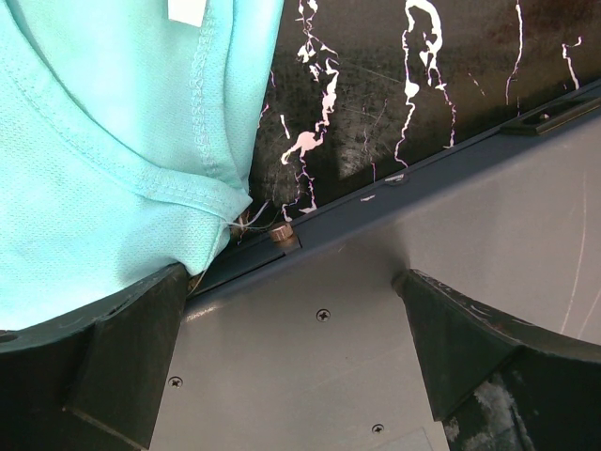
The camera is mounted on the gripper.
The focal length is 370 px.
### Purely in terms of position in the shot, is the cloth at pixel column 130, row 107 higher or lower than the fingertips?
higher

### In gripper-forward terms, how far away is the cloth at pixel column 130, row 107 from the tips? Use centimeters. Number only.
4.8

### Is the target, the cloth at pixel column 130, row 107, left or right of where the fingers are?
left

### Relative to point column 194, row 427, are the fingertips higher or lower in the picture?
higher

